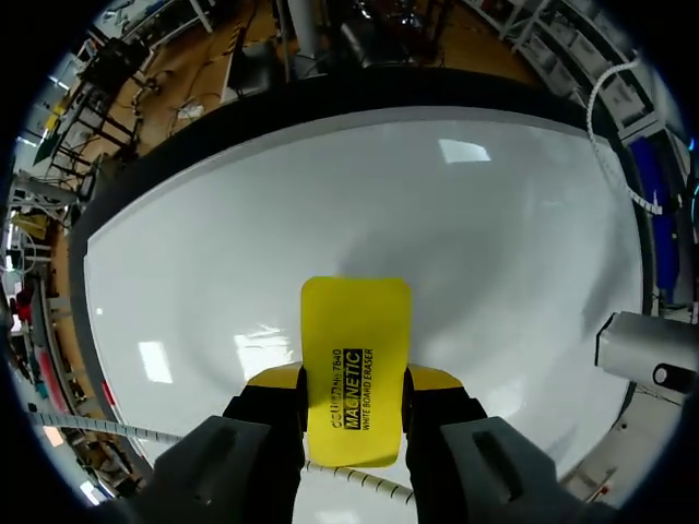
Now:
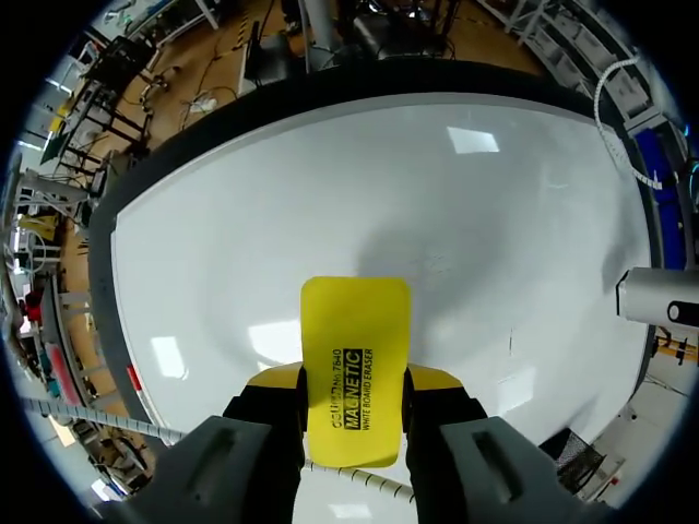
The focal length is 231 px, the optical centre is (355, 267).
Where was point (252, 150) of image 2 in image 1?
[188, 189]
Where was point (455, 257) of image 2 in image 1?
hidden
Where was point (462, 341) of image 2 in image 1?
hidden
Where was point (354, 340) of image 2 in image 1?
moved
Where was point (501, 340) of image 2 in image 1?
hidden
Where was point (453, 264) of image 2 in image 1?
hidden
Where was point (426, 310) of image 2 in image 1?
hidden
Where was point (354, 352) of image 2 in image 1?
moved
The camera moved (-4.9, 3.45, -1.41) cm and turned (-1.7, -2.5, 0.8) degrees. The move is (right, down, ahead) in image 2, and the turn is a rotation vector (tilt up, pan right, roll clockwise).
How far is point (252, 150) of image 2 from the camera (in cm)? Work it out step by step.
Same point in image 1: (188, 189)
Lens distortion: too large to triangulate
Depth by eye ≈ 17.4 cm
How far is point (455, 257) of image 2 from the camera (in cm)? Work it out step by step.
Same point in image 1: hidden, so can't triangulate
Depth by eye ≈ 16.6 cm
